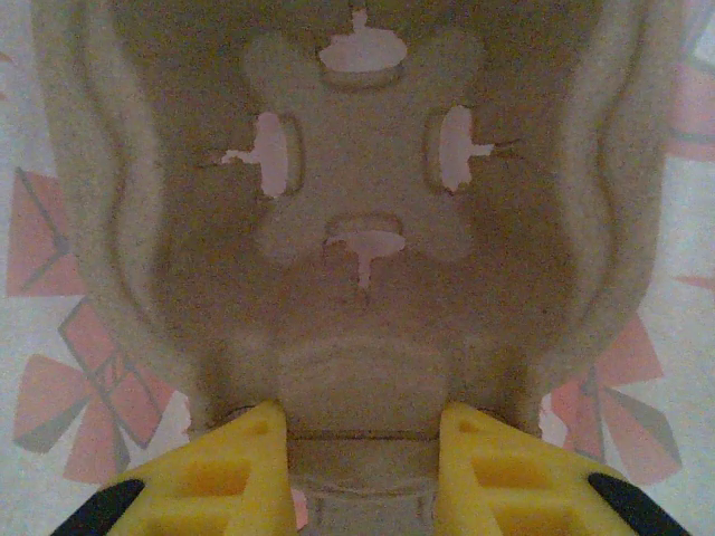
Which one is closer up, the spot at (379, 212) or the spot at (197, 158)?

The spot at (197, 158)

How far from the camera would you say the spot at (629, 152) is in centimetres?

7.2 cm

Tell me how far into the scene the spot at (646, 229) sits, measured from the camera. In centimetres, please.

7.4 cm

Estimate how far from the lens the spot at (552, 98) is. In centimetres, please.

7.8 cm

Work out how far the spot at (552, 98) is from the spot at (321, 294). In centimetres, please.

5.9 cm

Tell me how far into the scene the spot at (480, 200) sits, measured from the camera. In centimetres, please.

10.5 cm

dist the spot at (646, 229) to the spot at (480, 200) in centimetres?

3.8 cm

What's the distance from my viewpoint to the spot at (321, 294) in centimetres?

9.7 cm

